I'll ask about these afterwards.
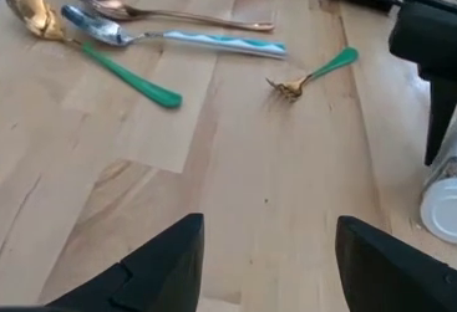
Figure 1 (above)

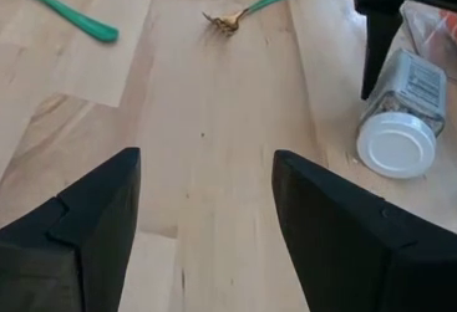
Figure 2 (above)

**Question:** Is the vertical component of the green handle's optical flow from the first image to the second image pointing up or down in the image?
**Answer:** up

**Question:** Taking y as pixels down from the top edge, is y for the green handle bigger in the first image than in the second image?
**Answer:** yes

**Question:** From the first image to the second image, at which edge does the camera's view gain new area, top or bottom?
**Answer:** bottom

